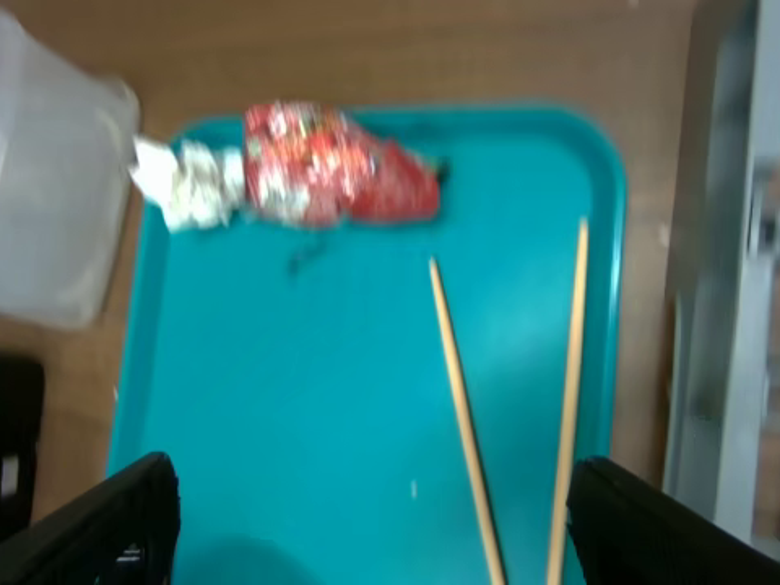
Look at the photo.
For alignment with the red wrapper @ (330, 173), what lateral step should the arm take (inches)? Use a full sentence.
The lateral shift required before the jaws line up with the red wrapper @ (330, 173) is 1.0 inches left.
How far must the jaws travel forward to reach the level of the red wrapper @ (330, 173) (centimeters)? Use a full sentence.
Measured along the approach axis, the fingertips are short of the red wrapper @ (330, 173) by 23.1 centimeters.
